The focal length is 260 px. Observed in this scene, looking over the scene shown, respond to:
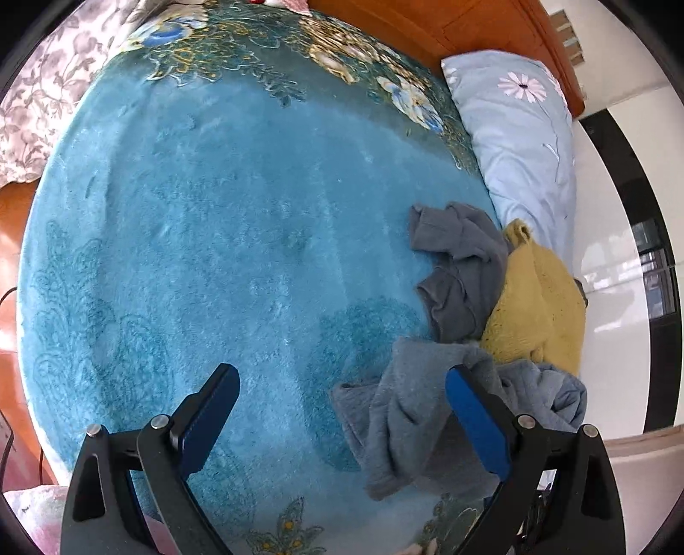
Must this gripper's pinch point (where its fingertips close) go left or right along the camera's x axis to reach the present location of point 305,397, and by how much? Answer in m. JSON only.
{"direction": "left", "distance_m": 0.026}

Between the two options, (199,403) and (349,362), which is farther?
(349,362)

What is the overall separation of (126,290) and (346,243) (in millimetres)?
192

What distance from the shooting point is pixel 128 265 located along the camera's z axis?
13.6 cm

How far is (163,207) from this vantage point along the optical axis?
15.7 cm

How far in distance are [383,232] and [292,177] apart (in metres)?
0.114

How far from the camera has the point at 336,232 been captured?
0.244 metres

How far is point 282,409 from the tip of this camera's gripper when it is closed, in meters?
0.079

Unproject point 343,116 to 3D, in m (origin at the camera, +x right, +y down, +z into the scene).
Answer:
(0.004, -0.240, 0.298)

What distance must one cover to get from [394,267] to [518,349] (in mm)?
179

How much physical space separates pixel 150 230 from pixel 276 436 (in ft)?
0.576

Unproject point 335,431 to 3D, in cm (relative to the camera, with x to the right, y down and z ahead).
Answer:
(-0.4, 11.2, 19.2)

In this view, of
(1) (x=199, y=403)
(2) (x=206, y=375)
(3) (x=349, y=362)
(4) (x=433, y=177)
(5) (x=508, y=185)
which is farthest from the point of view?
(5) (x=508, y=185)

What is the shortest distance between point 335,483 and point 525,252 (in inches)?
15.05

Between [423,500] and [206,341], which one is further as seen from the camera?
[423,500]

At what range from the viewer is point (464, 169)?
1.587 feet

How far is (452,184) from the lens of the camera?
420 mm

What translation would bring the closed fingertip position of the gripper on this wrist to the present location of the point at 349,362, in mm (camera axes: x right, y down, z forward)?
(7, 23, 86)

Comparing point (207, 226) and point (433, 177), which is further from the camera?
point (433, 177)

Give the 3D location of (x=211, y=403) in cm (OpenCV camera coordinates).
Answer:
(-4.7, 4.0, 8.1)

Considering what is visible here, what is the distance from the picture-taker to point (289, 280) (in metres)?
0.205

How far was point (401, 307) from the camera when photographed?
26.7cm

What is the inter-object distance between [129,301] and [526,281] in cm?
42.0

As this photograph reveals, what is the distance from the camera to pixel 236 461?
5.72 inches

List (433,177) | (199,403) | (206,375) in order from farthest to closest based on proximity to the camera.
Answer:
1. (433,177)
2. (206,375)
3. (199,403)

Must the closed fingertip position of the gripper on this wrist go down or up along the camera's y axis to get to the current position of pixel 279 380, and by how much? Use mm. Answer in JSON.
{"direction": "down", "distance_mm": 29}

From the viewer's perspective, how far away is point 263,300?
0.622 feet
